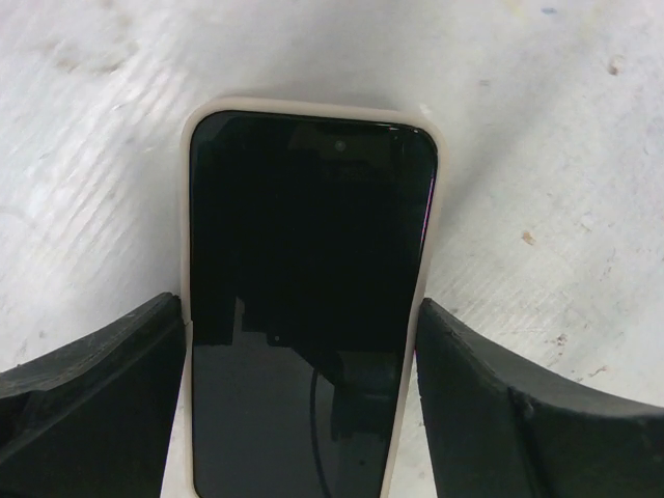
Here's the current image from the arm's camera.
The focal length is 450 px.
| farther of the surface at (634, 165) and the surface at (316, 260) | surface at (634, 165) |
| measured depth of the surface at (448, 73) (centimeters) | 14.1 |
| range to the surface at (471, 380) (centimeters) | 8.9 |
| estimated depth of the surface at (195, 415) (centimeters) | 15.4 |
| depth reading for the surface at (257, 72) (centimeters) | 13.0 |
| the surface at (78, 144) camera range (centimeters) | 12.6 |
